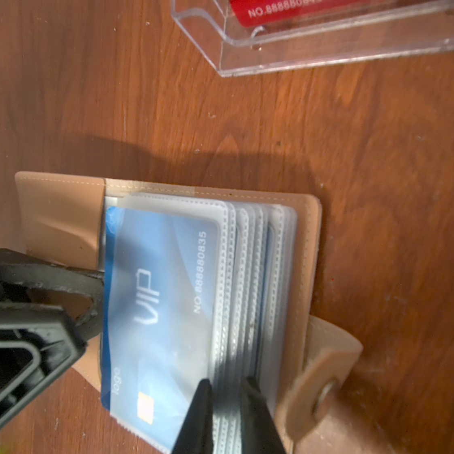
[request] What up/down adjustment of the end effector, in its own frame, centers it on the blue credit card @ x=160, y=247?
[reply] It's 42 mm up.
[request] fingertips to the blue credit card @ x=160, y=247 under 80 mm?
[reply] yes
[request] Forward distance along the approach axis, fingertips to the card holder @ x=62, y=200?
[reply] 80 mm or so.
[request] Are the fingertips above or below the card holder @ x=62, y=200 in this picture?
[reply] The fingertips appear below the card holder @ x=62, y=200 in the picture.
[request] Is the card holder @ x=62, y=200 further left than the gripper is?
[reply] yes
